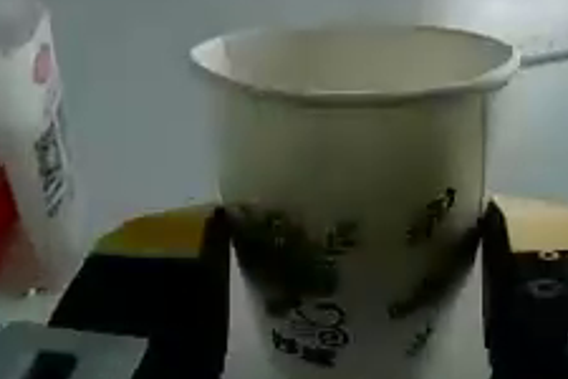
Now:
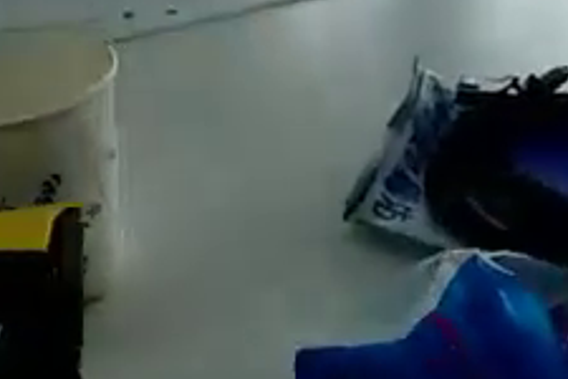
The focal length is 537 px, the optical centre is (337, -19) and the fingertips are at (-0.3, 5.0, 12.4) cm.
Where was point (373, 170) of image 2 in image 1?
out of view
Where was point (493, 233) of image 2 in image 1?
out of view
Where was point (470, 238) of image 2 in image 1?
out of view
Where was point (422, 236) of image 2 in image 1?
out of view
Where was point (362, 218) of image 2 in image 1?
out of view
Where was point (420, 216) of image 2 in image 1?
out of view
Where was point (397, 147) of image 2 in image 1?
out of view
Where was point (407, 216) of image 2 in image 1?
out of view
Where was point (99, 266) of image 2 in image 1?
[434, 347]
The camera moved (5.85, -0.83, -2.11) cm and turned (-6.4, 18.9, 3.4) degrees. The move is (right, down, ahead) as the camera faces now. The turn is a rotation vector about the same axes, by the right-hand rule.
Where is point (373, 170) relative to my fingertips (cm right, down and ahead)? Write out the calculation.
Match in image 1: out of view, so can't triangulate
Depth by eye ~ 19.9 cm
Right of the camera ~ 1.4 cm
Down from the camera ~ 7.3 cm
From the fingertips = (right, down, depth) - fingertips = (1.4, 7.3, 19.9) - (-0.3, 5.0, 12.4) = (1.7, 2.3, 7.5) cm
Would the fingertips close on that exact spot? no
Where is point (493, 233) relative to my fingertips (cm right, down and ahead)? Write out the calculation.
Match in image 1: out of view, so can't triangulate
Depth by eye ~ 16.7 cm
Right of the camera ~ 5.4 cm
Down from the camera ~ 8.8 cm
From the fingertips = (right, down, depth) - fingertips = (5.4, 8.8, 16.7) - (-0.3, 5.0, 12.4) = (5.7, 3.8, 4.3) cm
Would the fingertips close on that exact spot? no
